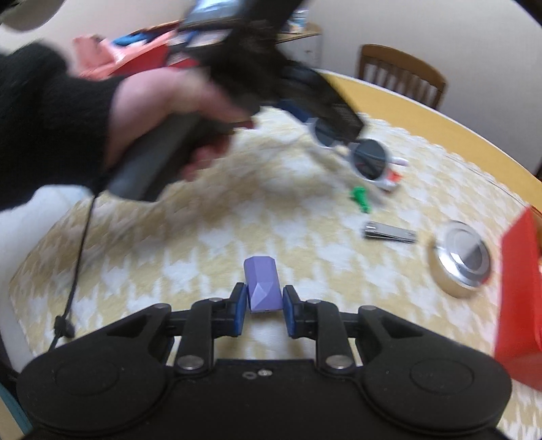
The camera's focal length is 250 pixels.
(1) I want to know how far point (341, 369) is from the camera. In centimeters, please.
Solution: about 5.3 centimeters
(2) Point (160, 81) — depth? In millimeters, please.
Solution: about 118 millimeters
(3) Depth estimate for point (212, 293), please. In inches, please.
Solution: about 7.5 inches
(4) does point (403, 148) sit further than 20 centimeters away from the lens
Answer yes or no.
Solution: yes
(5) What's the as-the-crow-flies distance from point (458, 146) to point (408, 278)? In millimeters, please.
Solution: about 321 millimeters
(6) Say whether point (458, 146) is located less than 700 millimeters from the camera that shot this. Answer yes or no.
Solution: yes
